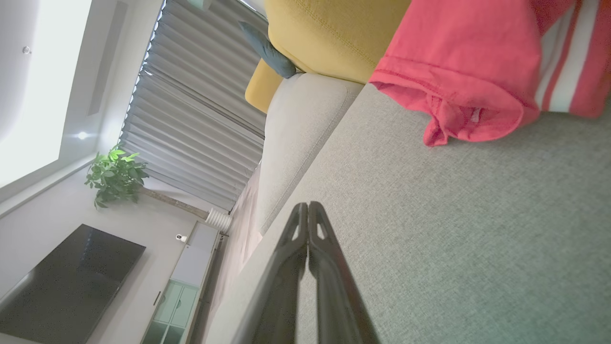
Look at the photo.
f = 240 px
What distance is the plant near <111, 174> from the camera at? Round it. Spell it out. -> ten feet
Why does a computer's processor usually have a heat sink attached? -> It draws heat away from the processor so it doesn't overheat.
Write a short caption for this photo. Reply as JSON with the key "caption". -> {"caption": "A tilted view of a living room, seen from a gripper above a grey sofa with red clothing on it"}
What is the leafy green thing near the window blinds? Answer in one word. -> Plant
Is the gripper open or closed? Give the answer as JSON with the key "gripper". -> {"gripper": "closed"}
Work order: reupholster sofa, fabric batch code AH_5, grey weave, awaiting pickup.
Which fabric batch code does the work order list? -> AH_5
